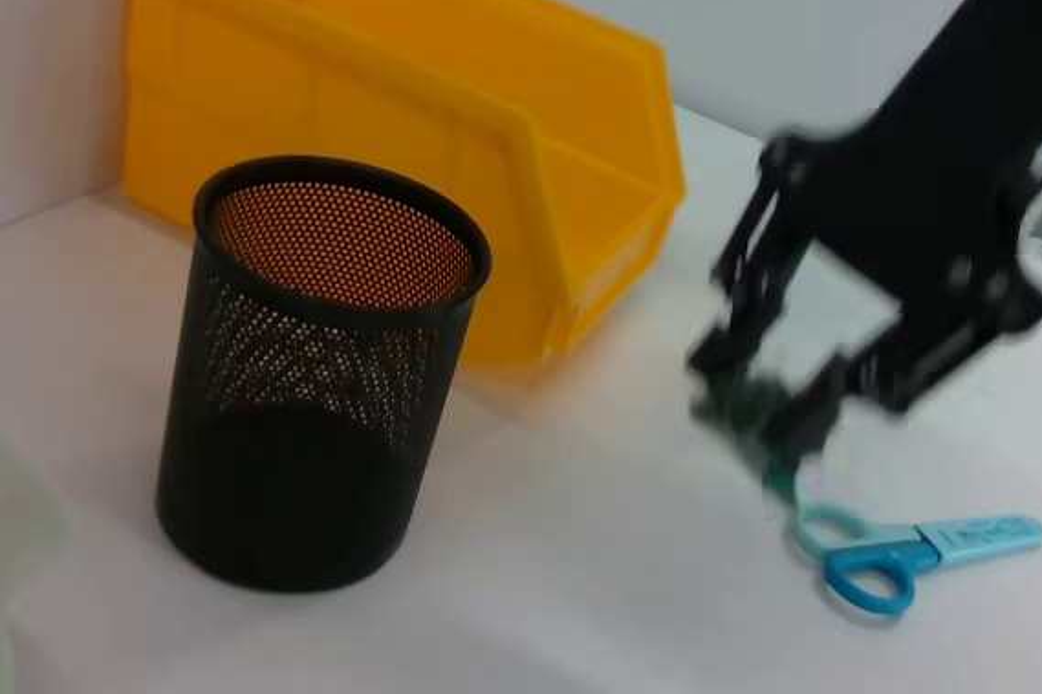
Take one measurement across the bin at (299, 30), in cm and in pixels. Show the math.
Actual span ≈ 24.1 cm
Opposite edges: (128, 17), (660, 246)
Apparent span = √((660 − 128)² + (246 − 17)²) = 579 px
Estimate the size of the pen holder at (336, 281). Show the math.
Actual span ≈ 12.8 cm
Opposite edges: (296, 589), (352, 162)
Apparent span = √((352 − 296)² + (589 − 162)²) = 431 px
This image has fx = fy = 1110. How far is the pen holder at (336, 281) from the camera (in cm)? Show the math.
Depth = focal length × actual span / apparent span = 1110 × 12.8 / 431 = 33.0 cm
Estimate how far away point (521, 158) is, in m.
0.388
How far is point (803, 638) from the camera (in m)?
0.375
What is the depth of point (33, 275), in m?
0.422
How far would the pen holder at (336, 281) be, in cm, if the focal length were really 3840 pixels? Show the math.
Depth = focal length × actual span / apparent span = 3840 × 12.8 / 431 = 114.0 cm
